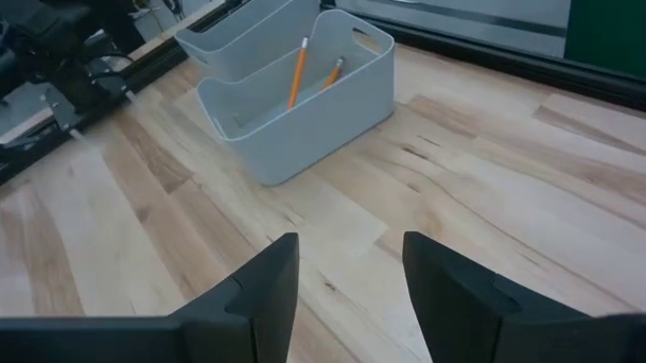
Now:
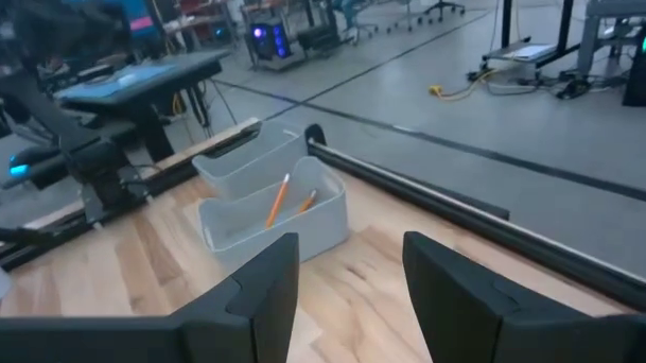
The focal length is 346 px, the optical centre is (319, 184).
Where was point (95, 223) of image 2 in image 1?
[72, 130]
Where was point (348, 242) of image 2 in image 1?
[395, 117]
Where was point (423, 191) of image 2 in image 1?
[486, 43]
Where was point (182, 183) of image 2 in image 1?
[166, 73]
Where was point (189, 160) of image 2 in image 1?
[168, 42]
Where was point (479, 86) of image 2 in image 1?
out of view
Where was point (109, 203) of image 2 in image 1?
[82, 104]
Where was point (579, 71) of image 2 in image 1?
out of view
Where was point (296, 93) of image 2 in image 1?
out of view
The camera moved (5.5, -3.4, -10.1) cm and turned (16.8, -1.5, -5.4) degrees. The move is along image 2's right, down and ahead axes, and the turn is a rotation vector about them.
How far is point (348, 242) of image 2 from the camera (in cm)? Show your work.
Match in image 1: (395, 117)
Lens distortion: small
Without the rotation = (395, 117) rotated by (-16.8, 1.5, 5.4) degrees = (405, 227)
Disparity in x = 405 - 348 = 57 px
Pixels from centre = 405 - 319 = 86 px
Depth = (focal length * move right - pixels from centre * move ahead) / disparity = (346 * 5.5 - 86 * (-10.1)) / 57 = (1903 - (-868.6)) / 57 = 2771.6 / 57 = 48.6 cm
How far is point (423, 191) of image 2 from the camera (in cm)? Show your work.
Match in image 1: (486, 43)
Lens distortion: small
Without the rotation = (486, 43) rotated by (-16.8, 1.5, 5.4) degrees = (493, 166)
Disparity in x = 493 - 423 = 70 px
Pixels from centre = 493 - 319 = 174 px
Depth = (focal length * move right - pixels from centre * move ahead) / disparity = (346 * 5.5 - 174 * (-10.1)) / 70 = (1903 - (-1757.4)) / 70 = 3660.4 / 70 = 52.3 cm
